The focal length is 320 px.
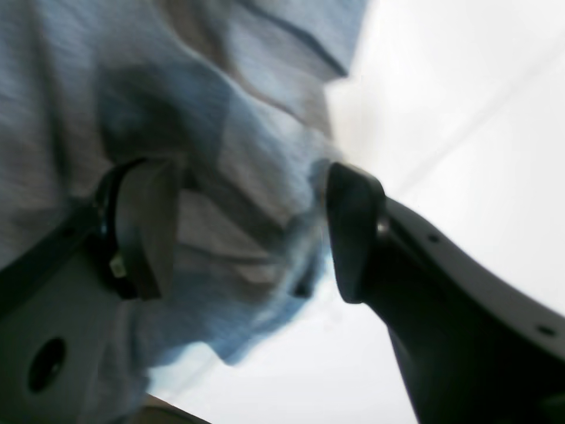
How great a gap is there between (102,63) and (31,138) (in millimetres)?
39

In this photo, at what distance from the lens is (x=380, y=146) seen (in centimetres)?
14.8

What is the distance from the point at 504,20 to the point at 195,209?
141mm

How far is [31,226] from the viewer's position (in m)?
0.119

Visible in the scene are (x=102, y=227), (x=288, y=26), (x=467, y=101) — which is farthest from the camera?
(x=467, y=101)

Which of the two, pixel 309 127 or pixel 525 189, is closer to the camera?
pixel 309 127

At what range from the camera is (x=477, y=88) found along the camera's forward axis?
143 millimetres

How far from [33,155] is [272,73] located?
0.092 meters

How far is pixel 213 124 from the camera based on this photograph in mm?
111

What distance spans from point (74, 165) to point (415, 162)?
144 millimetres

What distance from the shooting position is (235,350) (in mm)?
182

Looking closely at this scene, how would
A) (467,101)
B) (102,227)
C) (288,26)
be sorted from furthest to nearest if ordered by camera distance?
(467,101), (288,26), (102,227)

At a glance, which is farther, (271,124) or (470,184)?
(470,184)

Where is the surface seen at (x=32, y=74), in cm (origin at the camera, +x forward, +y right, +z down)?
(10.0, -8.4, -4.6)

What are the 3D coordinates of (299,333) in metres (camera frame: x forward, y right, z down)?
(0.189, 0.009, 0.070)

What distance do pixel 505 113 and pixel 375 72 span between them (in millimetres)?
62

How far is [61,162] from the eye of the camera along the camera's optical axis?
0.113 meters

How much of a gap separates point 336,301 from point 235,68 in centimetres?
13.0

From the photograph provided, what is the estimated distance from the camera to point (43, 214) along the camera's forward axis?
0.118 metres

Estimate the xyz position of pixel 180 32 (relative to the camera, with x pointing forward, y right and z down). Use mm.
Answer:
(100, -32, -57)

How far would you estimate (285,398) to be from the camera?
214 mm

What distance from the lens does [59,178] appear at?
4.53 inches
